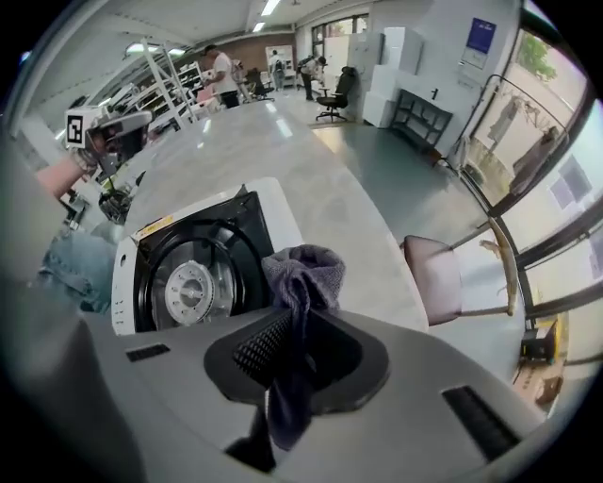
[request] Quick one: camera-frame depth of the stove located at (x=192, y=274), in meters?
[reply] About 0.136 meters.
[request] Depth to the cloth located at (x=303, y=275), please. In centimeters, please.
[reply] About 9.0 centimeters.
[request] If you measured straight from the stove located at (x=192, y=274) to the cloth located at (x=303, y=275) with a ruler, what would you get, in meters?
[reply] About 0.134 meters.
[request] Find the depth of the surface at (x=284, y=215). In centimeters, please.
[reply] About 16.5 centimeters.
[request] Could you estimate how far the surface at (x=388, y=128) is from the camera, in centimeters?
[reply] About 178.5 centimeters.
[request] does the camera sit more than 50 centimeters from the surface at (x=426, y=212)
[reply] Yep.
